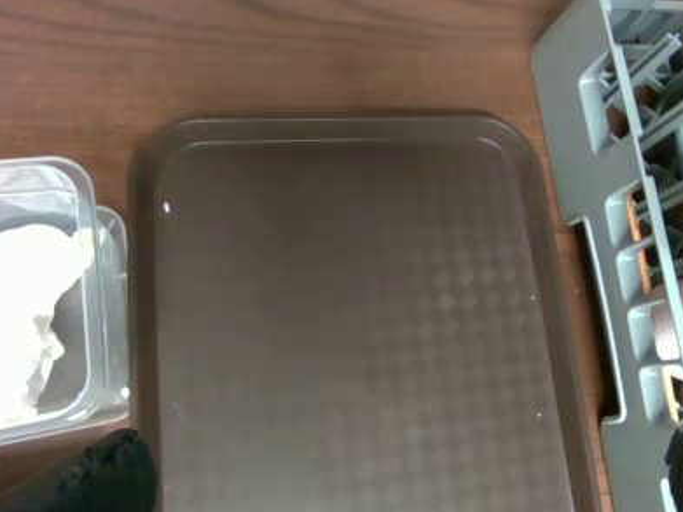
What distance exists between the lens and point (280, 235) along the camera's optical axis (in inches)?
16.11

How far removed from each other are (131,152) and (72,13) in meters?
0.118

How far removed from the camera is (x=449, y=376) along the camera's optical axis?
397 mm

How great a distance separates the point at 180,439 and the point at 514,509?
22.8cm

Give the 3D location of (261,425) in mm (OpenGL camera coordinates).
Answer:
(-51, -110, -377)

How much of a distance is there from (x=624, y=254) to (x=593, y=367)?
95 millimetres

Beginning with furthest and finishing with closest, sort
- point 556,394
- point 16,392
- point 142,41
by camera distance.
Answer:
point 142,41 > point 556,394 > point 16,392

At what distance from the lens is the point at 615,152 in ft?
1.203

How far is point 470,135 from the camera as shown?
44.2 centimetres

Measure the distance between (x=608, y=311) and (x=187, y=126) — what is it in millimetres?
324

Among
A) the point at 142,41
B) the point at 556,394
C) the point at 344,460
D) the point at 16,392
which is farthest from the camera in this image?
the point at 142,41

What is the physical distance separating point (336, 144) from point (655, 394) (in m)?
0.283

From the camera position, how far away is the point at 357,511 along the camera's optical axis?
37.0 centimetres

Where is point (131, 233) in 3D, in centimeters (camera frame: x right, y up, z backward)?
(-13.5, 1.5, -38.8)

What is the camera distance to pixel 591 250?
1.301ft

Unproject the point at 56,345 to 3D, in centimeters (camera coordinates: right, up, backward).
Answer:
(-17.0, -5.4, -36.2)

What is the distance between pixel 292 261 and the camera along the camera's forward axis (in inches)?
15.97

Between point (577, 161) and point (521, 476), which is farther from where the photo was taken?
point (577, 161)

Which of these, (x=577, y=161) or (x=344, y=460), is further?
(x=577, y=161)

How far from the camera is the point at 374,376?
0.392 m

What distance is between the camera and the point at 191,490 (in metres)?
0.363

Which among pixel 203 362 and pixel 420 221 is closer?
pixel 203 362

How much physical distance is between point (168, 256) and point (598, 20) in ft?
1.104
